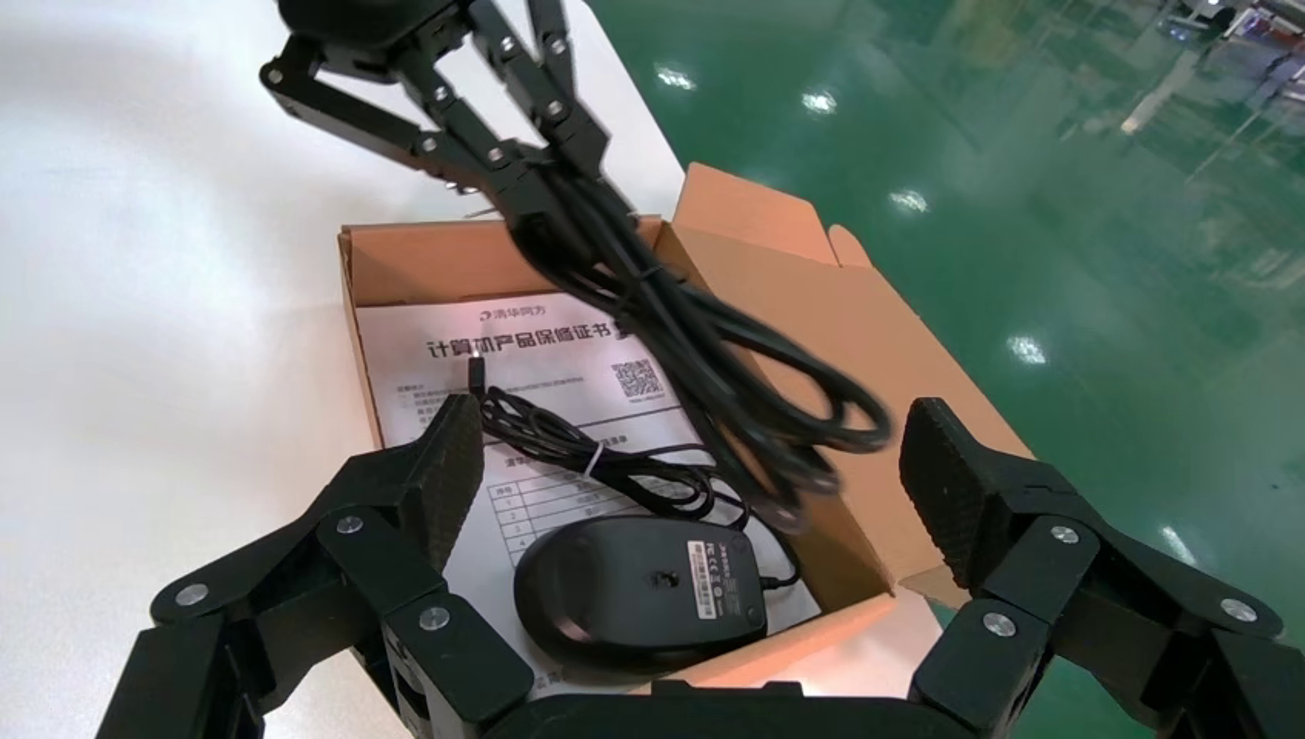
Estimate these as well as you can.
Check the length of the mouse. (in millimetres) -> Approx. 95 millimetres.
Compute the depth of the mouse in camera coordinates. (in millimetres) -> Approx. 247 millimetres.
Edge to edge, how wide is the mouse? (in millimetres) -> Approx. 57 millimetres.
